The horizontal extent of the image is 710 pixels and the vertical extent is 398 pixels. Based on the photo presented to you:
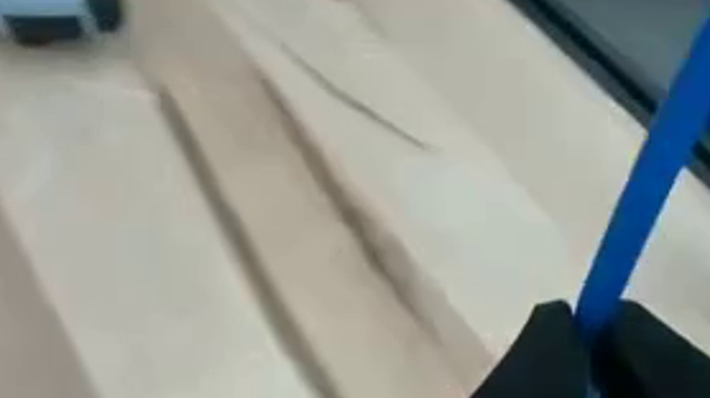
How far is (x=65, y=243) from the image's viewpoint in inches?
9.52

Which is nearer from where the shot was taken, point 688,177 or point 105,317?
point 105,317

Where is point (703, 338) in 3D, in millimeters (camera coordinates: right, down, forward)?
(99, 40, 221)

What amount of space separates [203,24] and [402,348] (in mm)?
143

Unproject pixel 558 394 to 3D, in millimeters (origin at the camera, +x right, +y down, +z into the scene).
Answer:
(18, 18, 73)

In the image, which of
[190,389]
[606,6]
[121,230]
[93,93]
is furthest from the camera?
[606,6]

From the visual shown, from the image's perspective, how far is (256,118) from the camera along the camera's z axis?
27.2cm

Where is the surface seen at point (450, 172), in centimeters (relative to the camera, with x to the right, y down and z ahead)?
(3.1, -0.8, 25.9)

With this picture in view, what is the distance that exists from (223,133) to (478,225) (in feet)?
0.279

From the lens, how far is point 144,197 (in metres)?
0.252

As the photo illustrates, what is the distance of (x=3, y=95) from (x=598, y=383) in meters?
0.240

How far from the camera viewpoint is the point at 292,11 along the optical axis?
11.97 inches

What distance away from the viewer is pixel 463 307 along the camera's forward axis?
228 millimetres

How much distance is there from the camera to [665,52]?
140.6 centimetres

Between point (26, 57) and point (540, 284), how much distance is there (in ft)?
0.593

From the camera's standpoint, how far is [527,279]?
23.4 centimetres

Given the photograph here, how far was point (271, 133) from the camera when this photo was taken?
26.8cm

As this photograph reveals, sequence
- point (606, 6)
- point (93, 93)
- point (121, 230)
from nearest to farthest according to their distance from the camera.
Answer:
point (121, 230), point (93, 93), point (606, 6)

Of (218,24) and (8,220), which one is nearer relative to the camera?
(8,220)

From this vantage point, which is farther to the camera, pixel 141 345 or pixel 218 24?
pixel 218 24

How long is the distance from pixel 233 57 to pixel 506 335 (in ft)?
0.441

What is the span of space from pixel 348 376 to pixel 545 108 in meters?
0.118

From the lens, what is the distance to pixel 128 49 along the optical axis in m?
0.290
